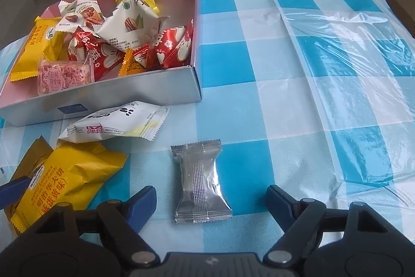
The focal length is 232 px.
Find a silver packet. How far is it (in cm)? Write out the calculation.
Position in the image: (201, 182)
Endpoints: (191, 143), (204, 222)
Size in pixels = sqrt((204 - 191)**2 + (222 - 143)**2) = 80 px
Physical size ~ 5.8 cm
Distance = focal length * physical size / size in pixels = 232 * 5.8 / 80 = 16.8 cm
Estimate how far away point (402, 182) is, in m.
0.150
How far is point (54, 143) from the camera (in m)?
0.208
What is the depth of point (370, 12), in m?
0.237
